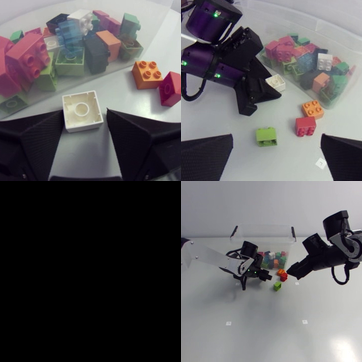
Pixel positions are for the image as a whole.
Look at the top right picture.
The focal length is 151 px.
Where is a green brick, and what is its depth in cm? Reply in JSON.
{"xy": [265, 136], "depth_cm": 22.9}
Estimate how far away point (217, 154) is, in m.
0.078
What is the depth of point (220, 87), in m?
0.337
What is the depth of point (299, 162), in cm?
23.2
